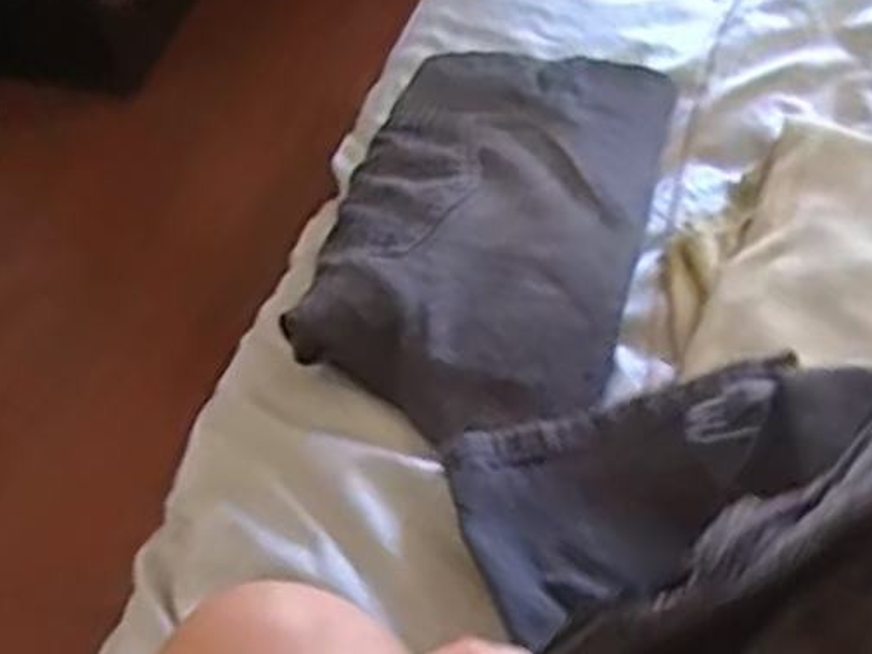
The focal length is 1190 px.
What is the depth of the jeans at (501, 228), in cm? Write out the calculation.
Edge pixels: (535, 57), (440, 451)
True span ≈ 24.6 cm
Apparent span = √((535 − 440)² + (451 − 57)²) = 405 px
Distance = focal length × true span ÷ apparent span = 1190 × 24.6 ÷ 405 = 72.3 cm
